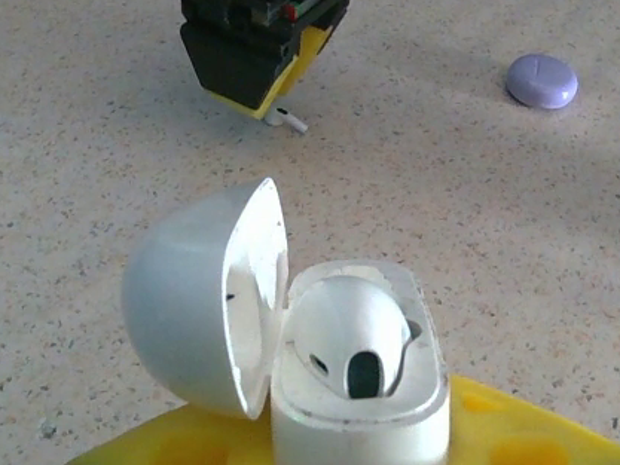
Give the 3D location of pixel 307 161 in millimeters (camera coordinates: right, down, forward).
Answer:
(-1, -45, 360)

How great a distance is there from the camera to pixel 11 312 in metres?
0.293

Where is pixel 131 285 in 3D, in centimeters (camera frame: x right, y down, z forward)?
(-2.0, 0.6, 6.7)

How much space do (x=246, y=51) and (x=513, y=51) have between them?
0.248 m

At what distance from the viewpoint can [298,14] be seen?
0.278 metres

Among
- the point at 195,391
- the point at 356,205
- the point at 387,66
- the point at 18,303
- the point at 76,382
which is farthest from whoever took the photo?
the point at 387,66

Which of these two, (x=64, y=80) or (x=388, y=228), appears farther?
(x=64, y=80)

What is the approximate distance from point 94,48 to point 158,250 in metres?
0.421

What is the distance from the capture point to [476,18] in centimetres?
47.1

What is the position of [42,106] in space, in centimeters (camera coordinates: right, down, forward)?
(-17.7, -8.5, 39.3)

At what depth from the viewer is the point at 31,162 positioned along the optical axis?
359 mm

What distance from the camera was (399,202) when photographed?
13.32 inches

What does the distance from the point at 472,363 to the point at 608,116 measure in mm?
228

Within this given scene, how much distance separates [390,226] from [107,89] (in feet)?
0.727

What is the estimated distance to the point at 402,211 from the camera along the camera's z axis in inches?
13.15

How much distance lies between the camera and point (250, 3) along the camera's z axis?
0.265 meters

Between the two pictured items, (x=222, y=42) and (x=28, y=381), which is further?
(x=222, y=42)

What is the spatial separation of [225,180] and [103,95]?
0.121m

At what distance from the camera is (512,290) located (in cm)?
29.9

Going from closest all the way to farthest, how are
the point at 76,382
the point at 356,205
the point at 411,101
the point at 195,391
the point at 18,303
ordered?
1. the point at 195,391
2. the point at 76,382
3. the point at 18,303
4. the point at 356,205
5. the point at 411,101

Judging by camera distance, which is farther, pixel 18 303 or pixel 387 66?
pixel 387 66

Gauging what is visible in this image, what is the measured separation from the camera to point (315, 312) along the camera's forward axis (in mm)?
67

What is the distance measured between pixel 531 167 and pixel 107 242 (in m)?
0.257
